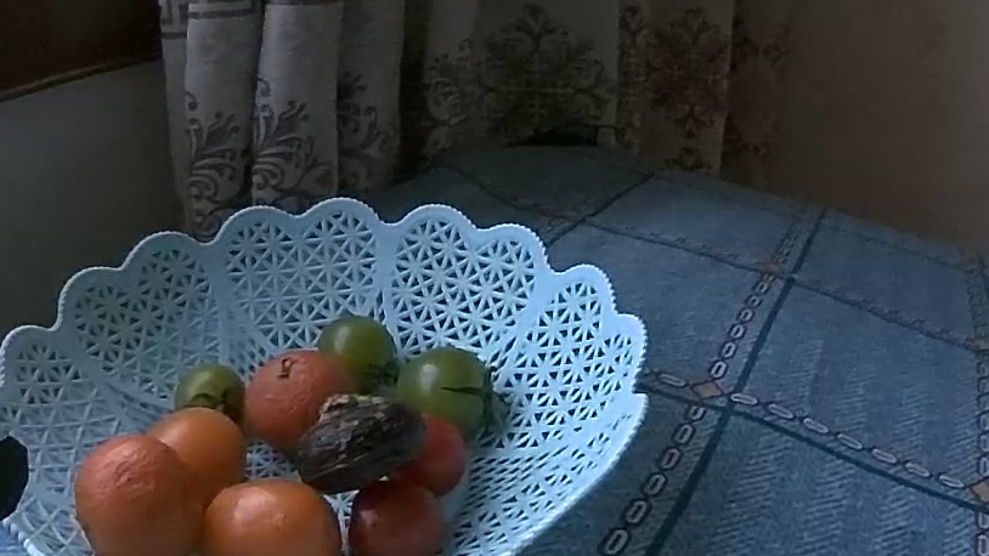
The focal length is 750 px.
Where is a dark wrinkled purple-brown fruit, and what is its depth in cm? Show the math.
Location: (357, 442)
Edges: (322, 490), (399, 395)
Apparent size = √((399 − 322)² + (490 − 395)²) = 122 px
Real size ≈ 3.5 cm
Distance from the camera = focal length × real size ÷ apparent size = 750 × 3.5 ÷ 122 = 21.5 cm
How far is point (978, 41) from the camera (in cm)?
82.5
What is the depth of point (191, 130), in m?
0.332
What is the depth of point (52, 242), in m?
0.355
